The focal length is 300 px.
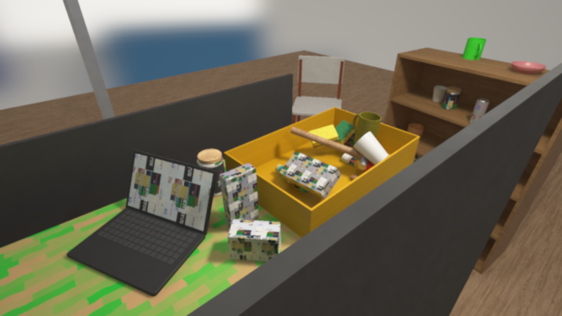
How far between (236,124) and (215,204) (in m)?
0.560

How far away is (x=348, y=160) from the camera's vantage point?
1142 millimetres

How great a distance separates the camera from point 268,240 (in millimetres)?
730

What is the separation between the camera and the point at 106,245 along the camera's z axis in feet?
2.635

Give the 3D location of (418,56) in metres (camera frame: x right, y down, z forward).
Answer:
(0.780, -0.580, 1.692)

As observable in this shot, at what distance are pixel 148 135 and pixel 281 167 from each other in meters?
0.549

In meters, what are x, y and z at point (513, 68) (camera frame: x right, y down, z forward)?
(1.094, -0.424, 1.400)

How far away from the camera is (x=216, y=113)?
1.334m

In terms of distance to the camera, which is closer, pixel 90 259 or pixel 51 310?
pixel 51 310

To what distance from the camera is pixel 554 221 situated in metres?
2.101

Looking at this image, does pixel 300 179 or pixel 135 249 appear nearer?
pixel 135 249

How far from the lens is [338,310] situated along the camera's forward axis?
0.293 metres

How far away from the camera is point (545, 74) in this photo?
23.55 inches

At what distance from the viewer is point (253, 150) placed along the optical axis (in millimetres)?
1094

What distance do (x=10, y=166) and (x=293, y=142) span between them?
0.954 m

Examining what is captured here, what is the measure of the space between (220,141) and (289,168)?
0.539 m

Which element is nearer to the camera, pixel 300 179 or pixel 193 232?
pixel 193 232
